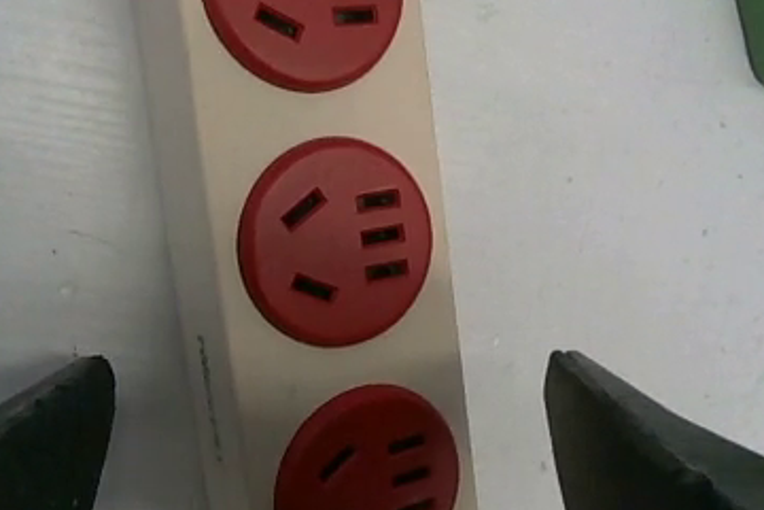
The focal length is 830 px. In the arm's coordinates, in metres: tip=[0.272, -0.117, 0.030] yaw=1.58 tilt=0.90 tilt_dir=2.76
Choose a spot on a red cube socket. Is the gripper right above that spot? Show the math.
Red cube socket: at (370, 472)
Where the gripper would land: (330, 366)
Gap right in the image ~ 0.006 m
Gap up in the image ~ -0.018 m
Image right, in the arm's axes = (cos(yaw), sin(yaw)) = (cos(1.58), sin(1.58)) = (-0.009, 1.000)
Image up, in the arm's axes = (-sin(yaw), cos(yaw)) = (-1.000, -0.009)
Move = gap right * image right + gap up * image up = 0.006 * (-0.009, 1.000) + (-0.018) * (-1.000, -0.009) = (0.018, 0.006) m
Goal = tip + move = (0.272, -0.117) + (0.018, 0.006) = (0.290, -0.111) m
Length of the move = sqrt(0.018**2 + 0.006**2) = 0.019 m
Lined up (within 0.02 m)? 0.019 < 0.02, so yes
